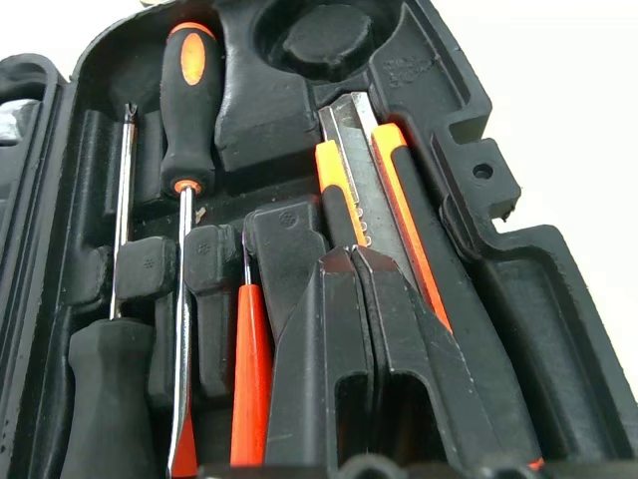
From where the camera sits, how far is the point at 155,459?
102mm

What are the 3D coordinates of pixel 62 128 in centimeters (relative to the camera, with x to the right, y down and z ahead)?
(-9.9, -4.4, 15.0)

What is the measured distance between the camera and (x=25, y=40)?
24.4 centimetres

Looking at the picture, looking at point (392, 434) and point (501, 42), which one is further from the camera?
point (501, 42)

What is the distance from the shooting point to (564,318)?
8.6 cm

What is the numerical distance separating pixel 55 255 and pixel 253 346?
7.7 cm

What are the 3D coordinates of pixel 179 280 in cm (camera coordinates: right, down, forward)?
(-4.2, 1.2, 11.9)

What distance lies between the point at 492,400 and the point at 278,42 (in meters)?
0.145

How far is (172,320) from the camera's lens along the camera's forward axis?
0.115m

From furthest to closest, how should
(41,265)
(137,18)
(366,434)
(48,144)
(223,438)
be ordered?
(137,18), (48,144), (41,265), (223,438), (366,434)

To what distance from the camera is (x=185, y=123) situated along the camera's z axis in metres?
0.139

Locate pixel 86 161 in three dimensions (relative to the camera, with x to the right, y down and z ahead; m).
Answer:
(-0.088, -0.030, 0.147)

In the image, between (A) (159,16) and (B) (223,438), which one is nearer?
(B) (223,438)

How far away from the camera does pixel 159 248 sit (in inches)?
4.78

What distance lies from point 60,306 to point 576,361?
0.140m

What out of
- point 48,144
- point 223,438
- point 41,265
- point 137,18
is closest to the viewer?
point 223,438

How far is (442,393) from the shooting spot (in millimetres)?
56

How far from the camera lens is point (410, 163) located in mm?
116

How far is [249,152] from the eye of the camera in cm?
13.4

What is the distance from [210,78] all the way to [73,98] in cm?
5.8

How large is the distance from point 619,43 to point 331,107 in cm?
11.2

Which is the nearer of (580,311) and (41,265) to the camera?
(580,311)

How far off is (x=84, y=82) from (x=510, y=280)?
177 millimetres
